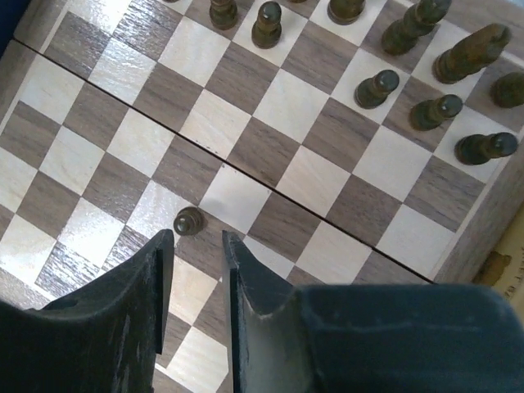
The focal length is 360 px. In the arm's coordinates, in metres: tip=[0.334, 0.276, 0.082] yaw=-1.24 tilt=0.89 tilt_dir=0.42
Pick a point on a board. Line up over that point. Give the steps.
Board: pixel (142, 119)
Going straight down, the gripper lands at: (210, 230)
Error right in the picture ≈ -0.038 m
Error up in the picture ≈ 0.062 m
Picture right, in the arm's axes = (cos(yaw), sin(yaw)) = (cos(-1.24), sin(-1.24)) = (0.325, -0.946)
Picture up, in the arm's axes = (-sin(yaw), cos(yaw)) = (0.946, 0.325)
Move = error right × picture right + error up × picture up = -0.038 × (0.325, -0.946) + 0.062 × (0.946, 0.325) = (0.046, 0.056) m
Goal = tip + move = (0.334, 0.276) + (0.046, 0.056) = (0.380, 0.332) m
Distance to move = √(0.046² + 0.056²) = 0.072 m
Lined up already (within 0.02 m)? 0.072 ≥ 0.02, so no
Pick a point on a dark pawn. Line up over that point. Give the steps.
Dark pawn: pixel (478, 147)
Going straight down, the gripper lands at: (210, 230)
Error right in the picture ≈ 0.131 m
Error up in the picture ≈ 0.043 m
Picture right, in the arm's axes = (cos(yaw), sin(yaw)) = (cos(-1.24), sin(-1.24)) = (0.325, -0.946)
Picture up, in the arm's axes = (-sin(yaw), cos(yaw)) = (0.946, 0.325)
Move = error right × picture right + error up × picture up = 0.131 × (0.325, -0.946) + 0.043 × (0.946, 0.325) = (0.083, -0.110) m
Goal = tip + move = (0.334, 0.276) + (0.083, -0.110) = (0.417, 0.166) m
Distance to move = √(0.083² + (-0.110)²) = 0.138 m
Lined up already (within 0.02 m)? 0.138 ≥ 0.02, so no
